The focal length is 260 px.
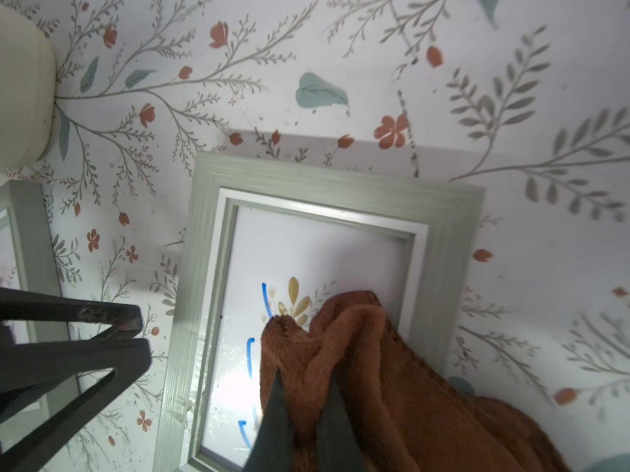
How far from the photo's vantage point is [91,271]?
0.210 m

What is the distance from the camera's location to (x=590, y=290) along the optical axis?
113 mm

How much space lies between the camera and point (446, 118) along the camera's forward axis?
0.128m

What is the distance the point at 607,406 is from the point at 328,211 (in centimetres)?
13.6

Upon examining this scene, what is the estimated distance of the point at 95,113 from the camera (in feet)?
0.673

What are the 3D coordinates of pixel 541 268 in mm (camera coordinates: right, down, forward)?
(97, 13, 118)

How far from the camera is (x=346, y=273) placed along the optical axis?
0.473 feet

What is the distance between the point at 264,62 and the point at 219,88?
0.034 meters

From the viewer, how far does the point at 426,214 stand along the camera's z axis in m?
0.123

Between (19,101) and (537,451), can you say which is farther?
(19,101)

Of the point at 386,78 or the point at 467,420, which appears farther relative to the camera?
the point at 386,78

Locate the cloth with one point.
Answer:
[359,348]

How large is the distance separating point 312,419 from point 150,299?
0.549 feet

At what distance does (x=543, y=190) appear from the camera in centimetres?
11.7

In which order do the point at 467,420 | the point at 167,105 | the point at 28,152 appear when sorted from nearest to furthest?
1. the point at 467,420
2. the point at 167,105
3. the point at 28,152

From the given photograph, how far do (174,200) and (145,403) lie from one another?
0.143 m

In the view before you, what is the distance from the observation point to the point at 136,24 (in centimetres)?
18.9

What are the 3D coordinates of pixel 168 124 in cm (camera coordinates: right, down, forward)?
(-10.4, -7.4, 18.1)
